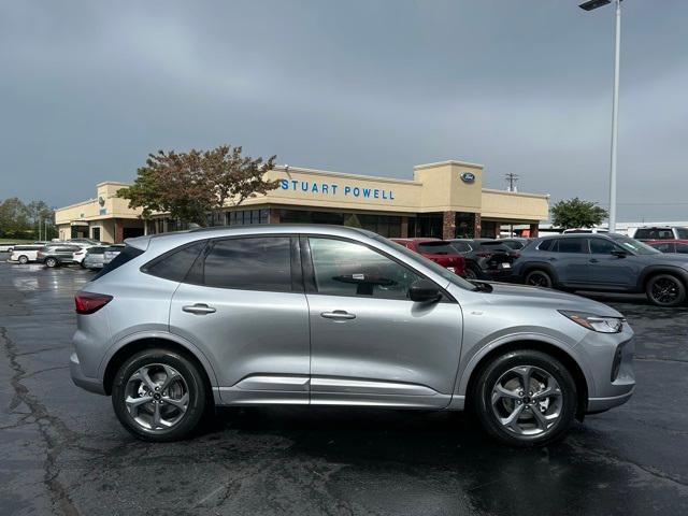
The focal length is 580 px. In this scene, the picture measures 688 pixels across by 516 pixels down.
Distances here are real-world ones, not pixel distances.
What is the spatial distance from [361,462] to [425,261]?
163cm

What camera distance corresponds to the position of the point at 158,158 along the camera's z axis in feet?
110

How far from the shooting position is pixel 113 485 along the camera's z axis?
12.7ft

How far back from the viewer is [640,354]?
25.7 ft

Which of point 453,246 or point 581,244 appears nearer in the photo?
point 581,244

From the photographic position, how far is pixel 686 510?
11.3 ft

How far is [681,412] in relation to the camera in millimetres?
5297

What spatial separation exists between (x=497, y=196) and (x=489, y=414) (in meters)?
43.0

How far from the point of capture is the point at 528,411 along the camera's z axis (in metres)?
4.38

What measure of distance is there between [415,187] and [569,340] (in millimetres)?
37332

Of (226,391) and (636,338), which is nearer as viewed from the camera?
(226,391)

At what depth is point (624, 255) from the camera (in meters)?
13.0

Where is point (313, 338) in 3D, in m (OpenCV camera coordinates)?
(-0.23, 0.60, 4.35)

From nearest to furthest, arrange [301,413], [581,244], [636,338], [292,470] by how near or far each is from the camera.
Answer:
[292,470], [301,413], [636,338], [581,244]

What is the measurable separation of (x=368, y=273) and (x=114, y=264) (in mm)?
2188

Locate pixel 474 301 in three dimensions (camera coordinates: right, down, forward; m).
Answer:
(0.99, 0.33, 4.38)

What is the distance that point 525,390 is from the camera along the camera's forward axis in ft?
14.3

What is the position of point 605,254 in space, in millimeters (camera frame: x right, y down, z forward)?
(6078, -87, 13367)

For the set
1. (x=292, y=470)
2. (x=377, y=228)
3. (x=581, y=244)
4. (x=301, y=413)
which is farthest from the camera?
(x=377, y=228)

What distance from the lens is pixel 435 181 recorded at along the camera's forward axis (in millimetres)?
40500

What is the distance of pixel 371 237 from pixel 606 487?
245 cm

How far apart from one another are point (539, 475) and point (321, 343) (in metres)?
1.77

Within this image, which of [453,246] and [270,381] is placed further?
[453,246]
